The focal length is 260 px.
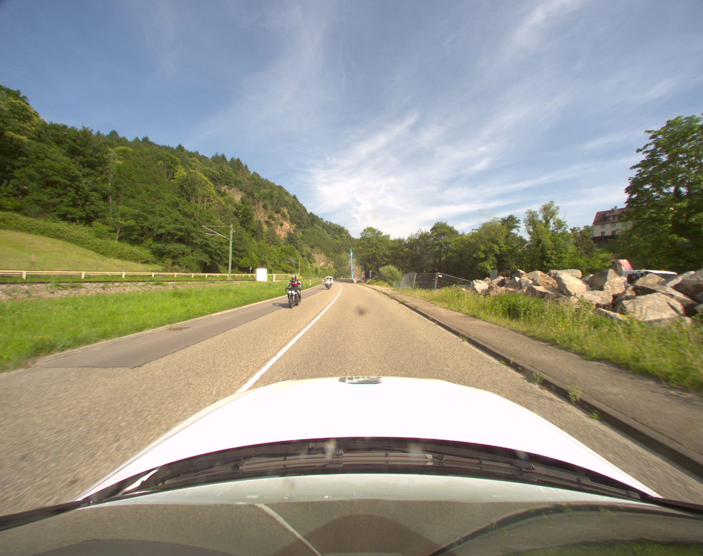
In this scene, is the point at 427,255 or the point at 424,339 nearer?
the point at 424,339

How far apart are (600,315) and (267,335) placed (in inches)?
325

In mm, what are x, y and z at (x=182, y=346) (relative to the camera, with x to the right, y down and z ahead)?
(-4023, 1602, 6068)

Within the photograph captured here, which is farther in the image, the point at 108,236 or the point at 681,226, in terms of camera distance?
the point at 108,236

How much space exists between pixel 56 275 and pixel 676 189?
2102 inches

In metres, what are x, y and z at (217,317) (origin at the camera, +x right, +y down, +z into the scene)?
(-5.54, 1.61, 10.48)

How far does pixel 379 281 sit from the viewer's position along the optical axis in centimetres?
5220

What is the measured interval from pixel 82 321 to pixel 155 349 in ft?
12.9

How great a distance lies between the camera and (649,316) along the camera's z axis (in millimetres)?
6363

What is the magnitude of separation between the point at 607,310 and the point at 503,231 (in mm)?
31147

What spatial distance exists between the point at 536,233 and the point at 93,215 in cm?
6963

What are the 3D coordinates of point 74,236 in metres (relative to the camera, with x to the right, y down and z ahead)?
(-42.47, -5.90, 39.66)

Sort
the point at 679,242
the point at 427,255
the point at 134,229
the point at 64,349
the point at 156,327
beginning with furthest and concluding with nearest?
the point at 427,255
the point at 134,229
the point at 679,242
the point at 156,327
the point at 64,349

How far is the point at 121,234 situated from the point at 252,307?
181ft

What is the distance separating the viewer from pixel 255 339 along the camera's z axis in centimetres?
667

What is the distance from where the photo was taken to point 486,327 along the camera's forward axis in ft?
23.7

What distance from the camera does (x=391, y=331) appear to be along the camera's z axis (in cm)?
736

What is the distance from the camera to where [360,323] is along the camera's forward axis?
347 inches

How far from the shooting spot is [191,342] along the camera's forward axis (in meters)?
6.51

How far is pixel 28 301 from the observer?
10.7m

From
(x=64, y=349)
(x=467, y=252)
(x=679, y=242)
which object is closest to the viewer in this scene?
(x=64, y=349)

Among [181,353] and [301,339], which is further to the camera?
[301,339]

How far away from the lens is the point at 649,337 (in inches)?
168
